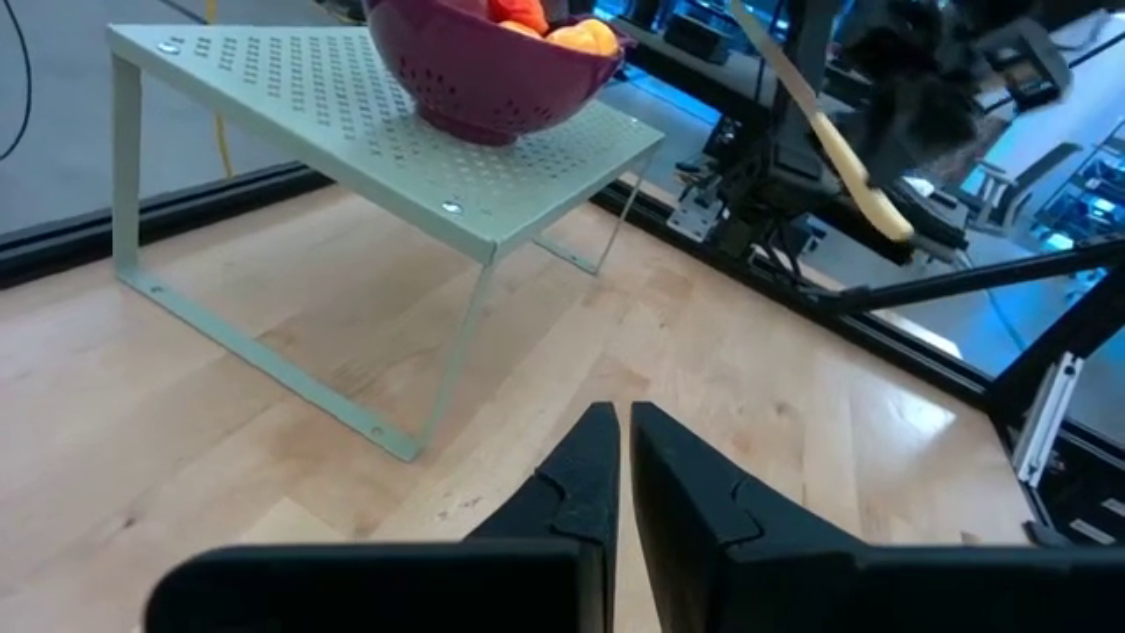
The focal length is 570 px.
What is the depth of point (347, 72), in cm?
34.0
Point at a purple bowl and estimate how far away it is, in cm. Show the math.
Location: (498, 85)
Opposite edges: (370, 31), (577, 109)
Size in the image = √((577 − 370)² + (109 − 31)²) = 221 px
Real size ≈ 11.0 cm
Distance = focal length × real size / size in the image = 570 × 11.0 / 221 = 28.4 cm
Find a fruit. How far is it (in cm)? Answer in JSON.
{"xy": [607, 46], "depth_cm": 30.3}
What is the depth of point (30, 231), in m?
0.336
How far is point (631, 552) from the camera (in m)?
0.331
